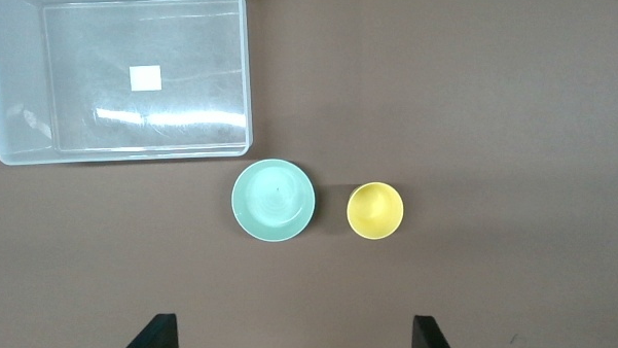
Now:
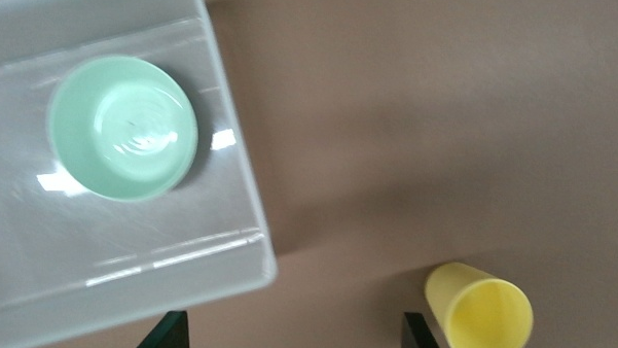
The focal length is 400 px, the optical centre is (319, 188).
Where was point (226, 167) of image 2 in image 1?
[233, 94]
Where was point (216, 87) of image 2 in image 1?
[238, 46]
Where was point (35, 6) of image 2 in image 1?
out of view
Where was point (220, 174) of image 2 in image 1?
[229, 98]
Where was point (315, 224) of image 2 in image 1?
[281, 143]
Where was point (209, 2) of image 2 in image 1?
out of view
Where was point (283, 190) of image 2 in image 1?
[266, 116]
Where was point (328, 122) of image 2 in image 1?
[303, 79]
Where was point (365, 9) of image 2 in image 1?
[340, 14]
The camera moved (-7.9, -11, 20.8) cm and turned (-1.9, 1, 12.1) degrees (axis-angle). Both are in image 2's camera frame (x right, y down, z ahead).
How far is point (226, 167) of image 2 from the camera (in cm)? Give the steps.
Match in image 1: (233, 94)
Lens distortion: small
With the camera's turn undone = (233, 94) rotated by (1.9, -1, -12.1) degrees = (206, 101)
Disparity in y = 101 - 167 = -66 px
Pixels from centre = 101 - 188 = -87 px
Depth = (focal length * move down - pixels from centre * move ahead) / disparity = (400 * (-11) - (-87) * 20.8) / (-66) = (-4400 - (-1809.6)) / (-66) = -2590.4 / (-66) = 39.2 cm
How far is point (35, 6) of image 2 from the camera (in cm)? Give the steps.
Match in image 1: out of view, so can't triangulate
Depth: about 27.8 cm
